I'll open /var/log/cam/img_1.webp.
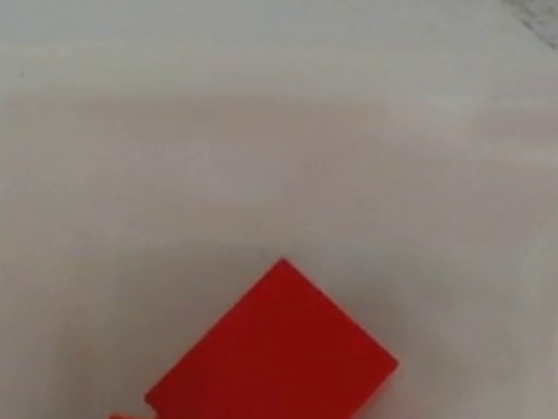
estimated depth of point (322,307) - 17 centimeters.
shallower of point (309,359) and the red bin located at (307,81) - The red bin located at (307,81).
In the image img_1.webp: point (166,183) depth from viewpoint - 16 centimeters.
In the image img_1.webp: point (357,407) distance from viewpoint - 16 centimeters.
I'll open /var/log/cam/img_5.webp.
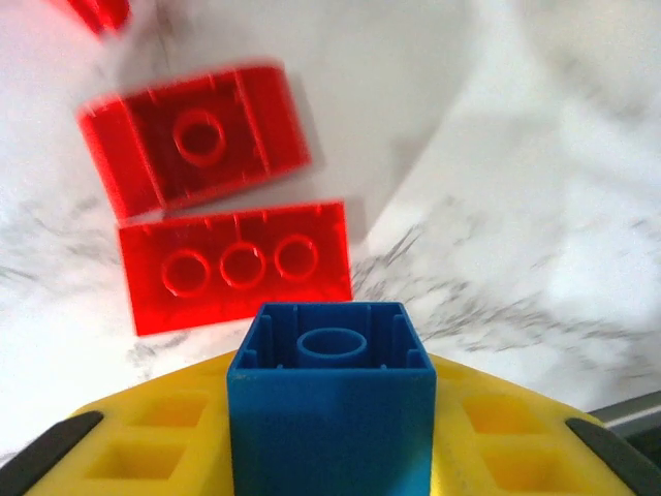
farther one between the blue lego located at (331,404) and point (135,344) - Point (135,344).
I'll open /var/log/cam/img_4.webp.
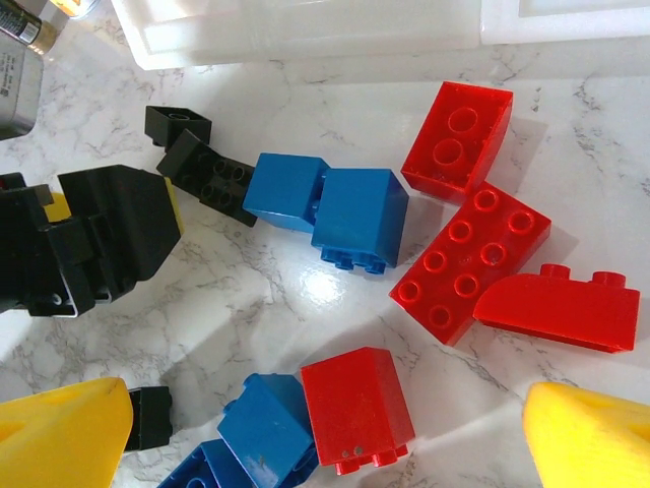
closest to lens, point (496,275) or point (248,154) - Point (496,275).
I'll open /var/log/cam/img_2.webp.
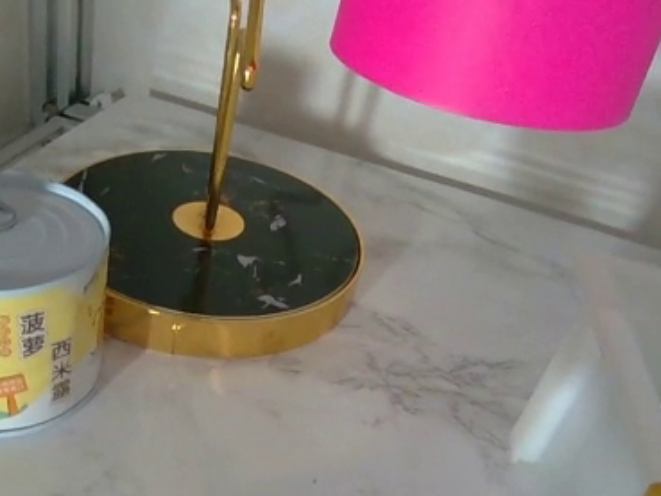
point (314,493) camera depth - 24 centimeters.
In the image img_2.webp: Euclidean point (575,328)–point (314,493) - 11 centimeters.
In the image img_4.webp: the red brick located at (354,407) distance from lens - 15 centimeters.
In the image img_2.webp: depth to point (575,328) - 25 centimeters.
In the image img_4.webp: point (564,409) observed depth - 8 centimeters.
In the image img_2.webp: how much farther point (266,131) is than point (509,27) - 36 centimeters.
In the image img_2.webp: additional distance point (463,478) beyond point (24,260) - 4 centimeters.
